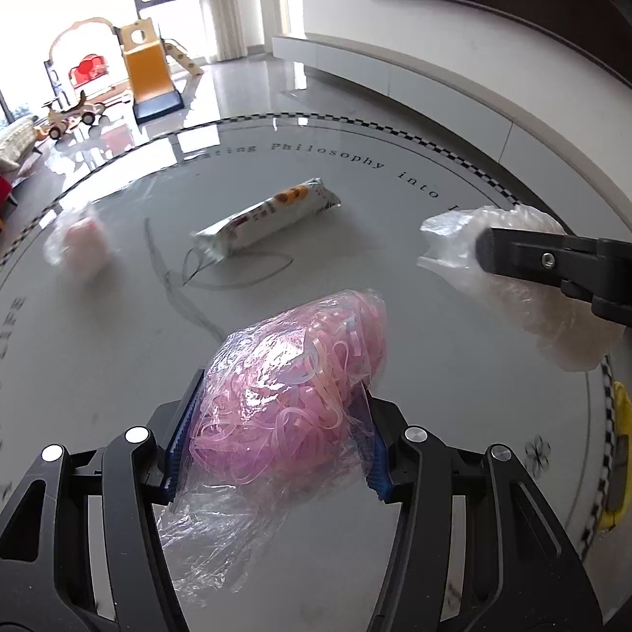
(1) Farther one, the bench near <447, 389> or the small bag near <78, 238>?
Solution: small bag
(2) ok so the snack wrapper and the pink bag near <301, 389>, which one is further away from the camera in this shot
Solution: snack wrapper
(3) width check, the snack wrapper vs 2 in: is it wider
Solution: no
